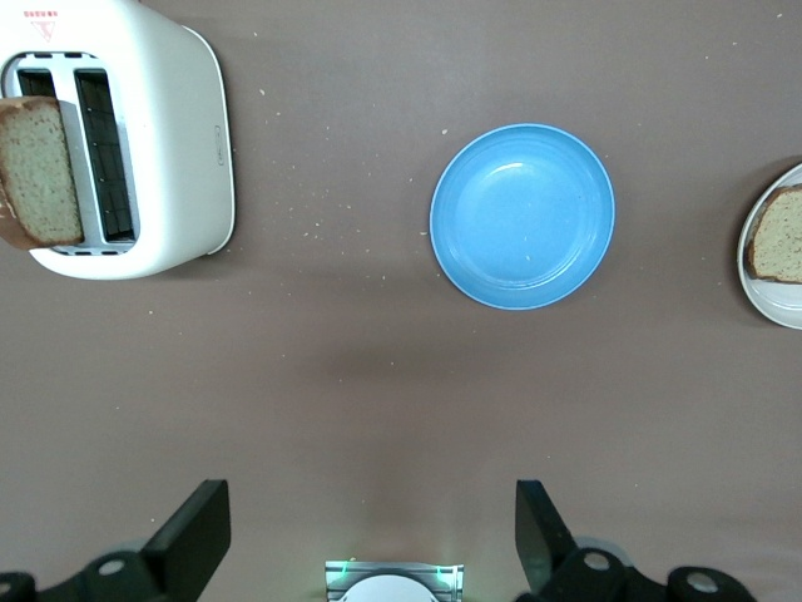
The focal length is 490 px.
Alignment check: must the slice move left or right in the picture to be in line with the fixed gripper?
Right.
From the camera's viewpoint, is the gripper to the left of the toaster? Return a boolean.
False
Is the blue plate located at (524, 203) beyond a 1 m straight-line reach from the fingertips of the gripper? Return a boolean.
False
In the picture, does the path from the blue plate located at (524, 203) to the toaster go down or up?
Up.
Should the gripper move up or down in the image if it needs to get away from the slice?
Down.
Suppose the slice doesn't move. Would the blue plate located at (524, 203) have to travel farther from the camera or closer to the camera to reach it?
Closer.
Is the toaster supposed to come closer to the camera or go farther from the camera to get to the blue plate located at (524, 203)?
Farther.
